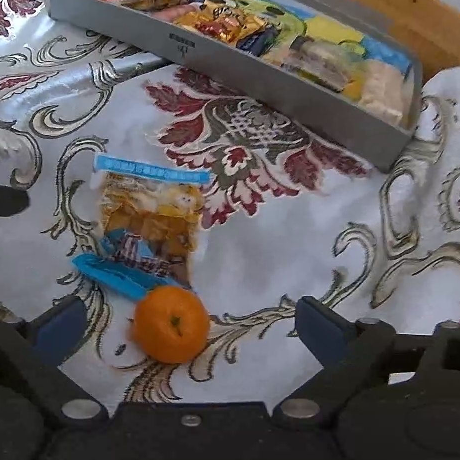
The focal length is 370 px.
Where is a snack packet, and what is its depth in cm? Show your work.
Position in the image: (152, 206)
Endpoints: (100, 211), (199, 229)
Apparent size = √((199 - 100)² + (229 - 211)²) = 101 px
True size ≈ 6.1 cm
Depth = focal length × true size / apparent size = 370 × 6.1 / 101 = 22.3 cm
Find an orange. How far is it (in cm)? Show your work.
Position in the image: (171, 321)
Endpoints: (134, 317), (208, 332)
Apparent size = √((208 - 134)² + (332 - 317)²) = 76 px
True size ≈ 3.6 cm
Depth = focal length × true size / apparent size = 370 × 3.6 / 76 = 17.5 cm
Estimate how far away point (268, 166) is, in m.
0.230
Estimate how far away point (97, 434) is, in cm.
4.9
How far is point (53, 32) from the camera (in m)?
0.338
